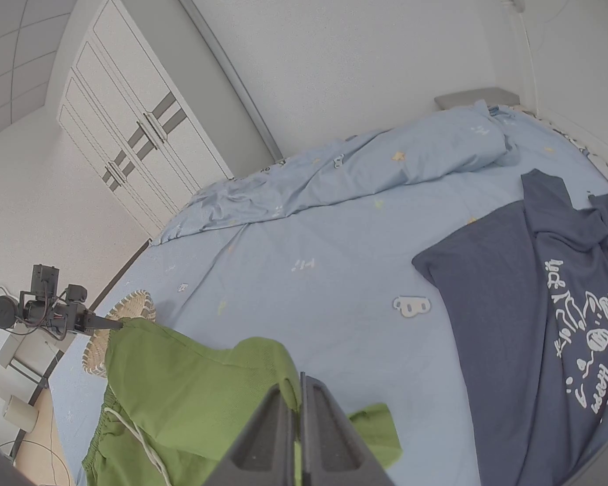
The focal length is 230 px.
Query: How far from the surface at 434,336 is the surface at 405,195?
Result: Around 34.4 centimetres.
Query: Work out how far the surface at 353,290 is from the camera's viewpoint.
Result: Around 35.5 centimetres.
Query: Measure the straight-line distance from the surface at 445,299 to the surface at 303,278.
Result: Around 24.8 centimetres.
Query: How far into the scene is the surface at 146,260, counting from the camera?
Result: Around 104.9 centimetres.
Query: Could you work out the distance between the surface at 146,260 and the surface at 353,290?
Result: Around 115.3 centimetres.
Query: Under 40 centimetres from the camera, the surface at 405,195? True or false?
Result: False.
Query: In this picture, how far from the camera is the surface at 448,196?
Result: Around 43.0 centimetres.
